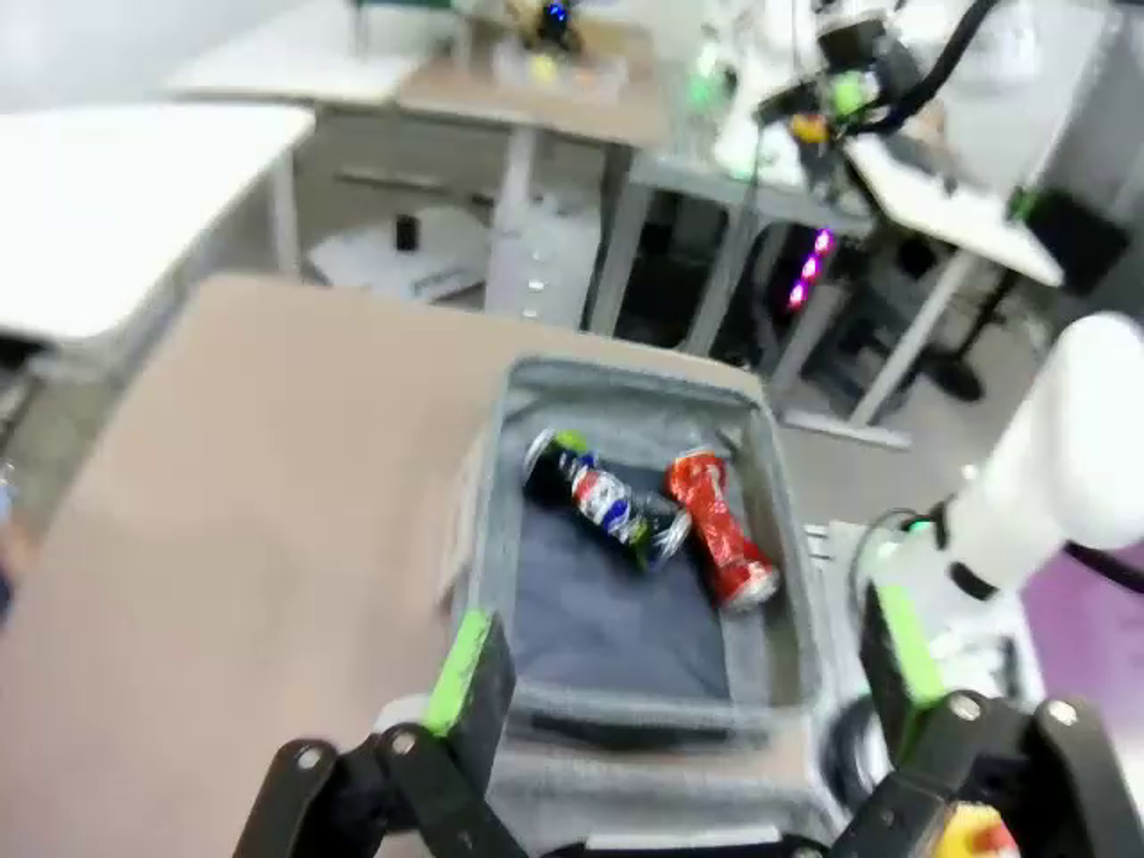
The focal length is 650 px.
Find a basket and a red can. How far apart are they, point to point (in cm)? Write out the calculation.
Basket: at (637, 381), depth ≈ 52.3 cm
Red can: at (721, 528), depth ≈ 46.3 cm
Gap in the image plane ≈ 12.6 cm
Depth gap = 52.3 - 46.3 = 6.0 cm
Distance = sqrt(gap in the image plane^2 + depth gap^2) = sqrt(12.6^2 + 6.0^2) = 14.0 cm
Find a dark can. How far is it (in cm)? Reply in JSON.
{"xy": [605, 499], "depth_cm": 46.0}
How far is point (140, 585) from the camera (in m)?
0.382
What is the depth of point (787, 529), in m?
0.450
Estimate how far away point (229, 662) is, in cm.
36.9
